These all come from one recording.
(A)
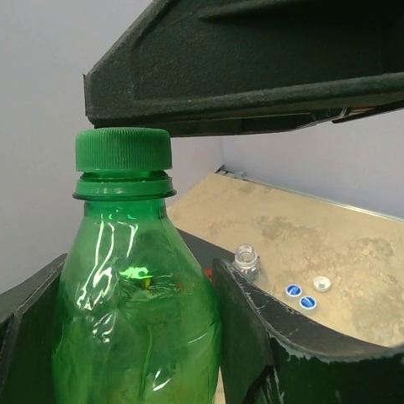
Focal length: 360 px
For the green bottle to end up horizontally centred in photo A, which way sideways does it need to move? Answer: Right
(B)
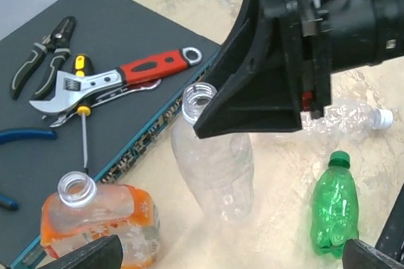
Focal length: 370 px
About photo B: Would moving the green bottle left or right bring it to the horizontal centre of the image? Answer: Left
